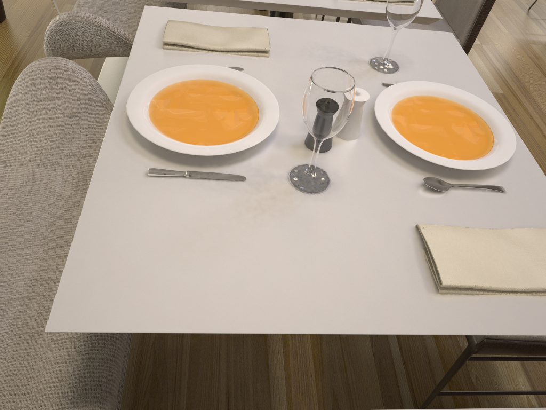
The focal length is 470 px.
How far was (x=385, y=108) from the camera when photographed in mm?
1078

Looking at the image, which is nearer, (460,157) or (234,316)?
(234,316)

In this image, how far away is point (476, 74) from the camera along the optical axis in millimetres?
1302

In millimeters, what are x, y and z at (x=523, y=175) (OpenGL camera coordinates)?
(538, 20, -1015)

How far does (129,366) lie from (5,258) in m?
0.52

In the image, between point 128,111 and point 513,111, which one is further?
point 513,111

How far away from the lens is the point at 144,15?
1.32m

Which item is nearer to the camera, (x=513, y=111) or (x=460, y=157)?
(x=460, y=157)

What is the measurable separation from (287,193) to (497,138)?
0.52m

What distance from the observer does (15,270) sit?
1.04 metres

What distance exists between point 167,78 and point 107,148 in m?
0.24

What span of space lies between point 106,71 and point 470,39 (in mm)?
1734

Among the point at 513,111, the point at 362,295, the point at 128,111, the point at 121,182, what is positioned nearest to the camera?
the point at 362,295

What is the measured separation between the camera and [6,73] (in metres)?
2.31

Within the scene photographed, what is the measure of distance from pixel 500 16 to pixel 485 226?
3196 millimetres

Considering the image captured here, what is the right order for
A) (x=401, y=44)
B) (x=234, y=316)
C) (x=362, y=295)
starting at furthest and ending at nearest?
(x=401, y=44) → (x=362, y=295) → (x=234, y=316)

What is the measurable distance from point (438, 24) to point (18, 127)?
6.00ft

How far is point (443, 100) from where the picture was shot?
115 cm

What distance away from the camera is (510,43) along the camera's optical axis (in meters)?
3.21

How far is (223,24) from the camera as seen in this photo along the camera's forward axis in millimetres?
1335

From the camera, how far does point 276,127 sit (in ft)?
3.39

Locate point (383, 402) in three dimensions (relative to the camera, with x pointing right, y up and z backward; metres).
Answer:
(0.33, -0.64, -1.40)

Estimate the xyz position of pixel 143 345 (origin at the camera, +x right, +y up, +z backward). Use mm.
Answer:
(-395, -487, -1436)
